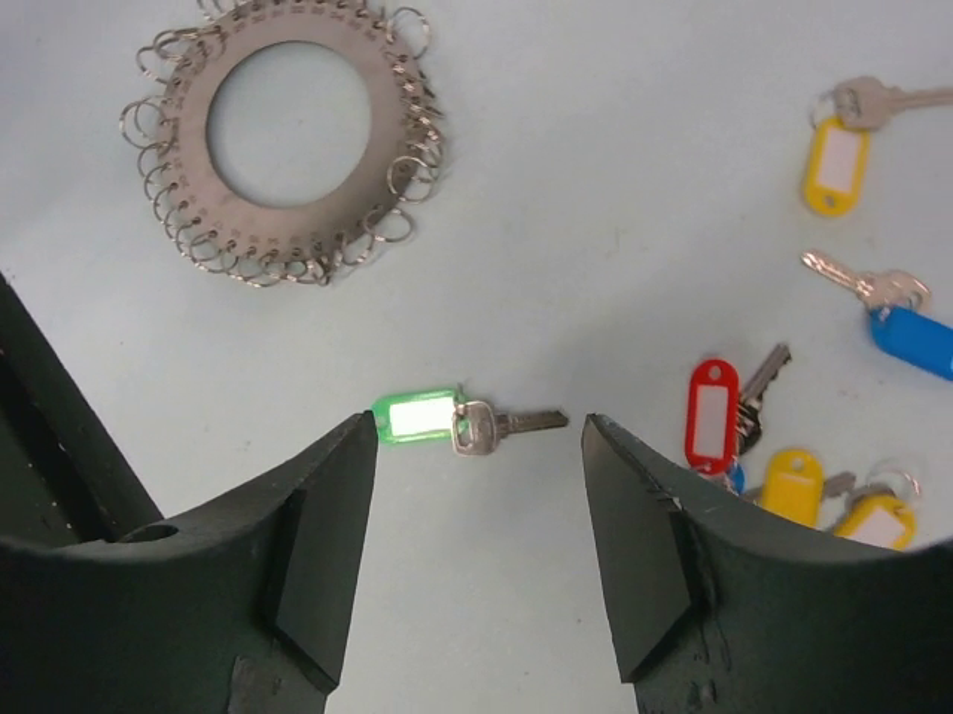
(1) With 12 o'clock as straight ahead, which is closer to the direction of the yellow-tagged key at column 839, row 152 for a viewer at the camera looking where it looks: 3 o'clock or 9 o'clock?
A. 9 o'clock B. 3 o'clock
Solution: B. 3 o'clock
(2) Hand placement for shoving the yellow-tagged key at column 839, row 152 toward the gripper: right or left side of it, from the camera's view?
A. left B. right
Solution: B. right
(3) If the photo is rotated 90 degrees clockwise, which ends up farther right: the yellow-tagged key at column 839, row 152 or the green tag at column 419, row 415?
A. the green tag B. the yellow-tagged key
Solution: B. the yellow-tagged key
